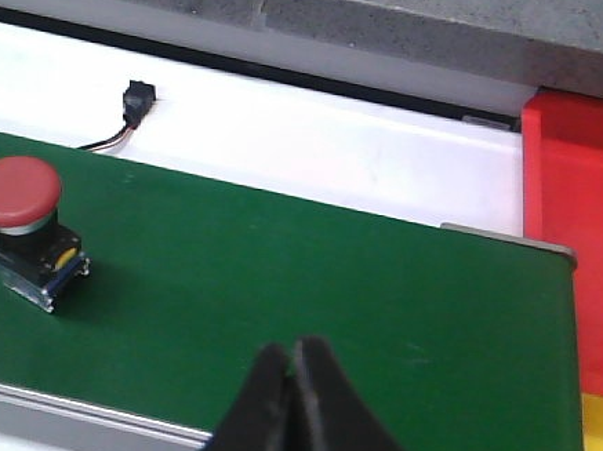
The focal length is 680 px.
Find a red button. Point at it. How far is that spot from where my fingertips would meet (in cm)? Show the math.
Where the fingertips would meet: at (304, 394), depth ≈ 11.7 cm
Red button: at (13, 191), depth ≈ 29.0 cm
Ahead = object depth - fingertip depth = 29.0 - 11.7 = 17.3 cm
Right of the fingertips ≈ -11.9 cm
Down from the fingertips ≈ -3.9 cm
Straight-line distance = √(ahead² + right² + down²) = √(17.3² + (-11.9)² + (-3.9)²) = 21.4 cm
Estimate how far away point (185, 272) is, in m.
0.36
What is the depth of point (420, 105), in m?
0.57
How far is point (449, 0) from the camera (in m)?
0.49
